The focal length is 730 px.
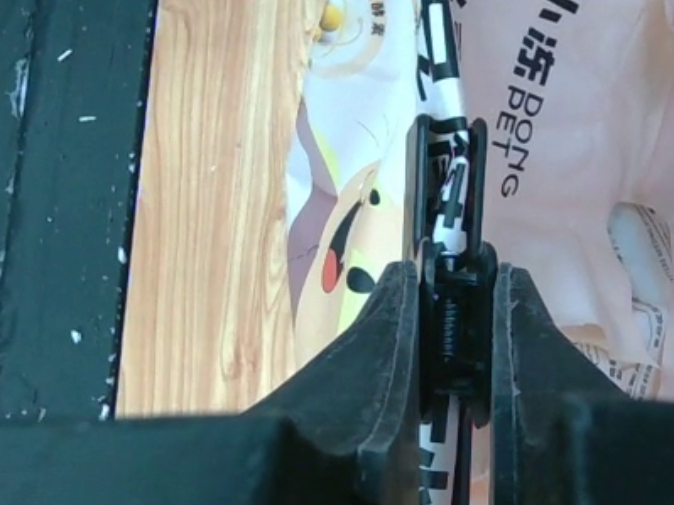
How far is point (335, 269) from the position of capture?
0.23m

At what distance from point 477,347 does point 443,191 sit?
3.6cm

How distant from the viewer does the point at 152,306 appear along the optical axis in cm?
36.2

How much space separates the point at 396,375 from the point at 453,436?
0.05m

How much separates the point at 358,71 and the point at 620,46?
0.08 m

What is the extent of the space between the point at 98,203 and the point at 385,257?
21.4 cm

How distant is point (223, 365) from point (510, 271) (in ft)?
0.76

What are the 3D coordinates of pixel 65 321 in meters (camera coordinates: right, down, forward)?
(-0.127, 0.032, 0.373)

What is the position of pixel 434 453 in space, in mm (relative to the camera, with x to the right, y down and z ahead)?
(19, 37, 136)

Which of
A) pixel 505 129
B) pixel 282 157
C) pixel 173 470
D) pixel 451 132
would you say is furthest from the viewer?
pixel 282 157

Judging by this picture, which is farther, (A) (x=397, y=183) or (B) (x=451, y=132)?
(A) (x=397, y=183)

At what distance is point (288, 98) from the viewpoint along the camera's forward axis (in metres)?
0.35

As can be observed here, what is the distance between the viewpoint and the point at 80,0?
38.4 centimetres

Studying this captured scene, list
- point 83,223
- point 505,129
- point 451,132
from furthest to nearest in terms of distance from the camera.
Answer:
point 83,223, point 505,129, point 451,132

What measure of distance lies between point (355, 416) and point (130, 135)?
1.042 ft

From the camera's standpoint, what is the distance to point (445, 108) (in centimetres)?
15.7

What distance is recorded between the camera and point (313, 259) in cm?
24.9

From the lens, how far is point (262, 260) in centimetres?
34.6

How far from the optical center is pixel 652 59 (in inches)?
8.31

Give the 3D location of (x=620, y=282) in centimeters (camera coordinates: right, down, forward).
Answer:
(8.7, 1.0, 21.4)

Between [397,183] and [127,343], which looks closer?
[397,183]

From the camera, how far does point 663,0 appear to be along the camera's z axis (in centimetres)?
20.5

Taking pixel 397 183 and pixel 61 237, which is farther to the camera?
pixel 61 237
